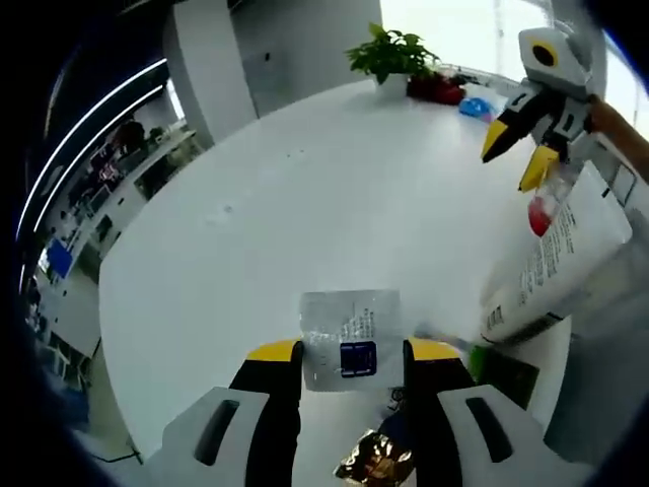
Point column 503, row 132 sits 140mm from the camera.
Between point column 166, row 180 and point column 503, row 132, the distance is 3257mm.
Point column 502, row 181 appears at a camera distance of 322mm.
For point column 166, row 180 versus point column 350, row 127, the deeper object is point column 166, row 180.
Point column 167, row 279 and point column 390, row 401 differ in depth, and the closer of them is point column 390, row 401.
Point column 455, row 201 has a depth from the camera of 302mm.
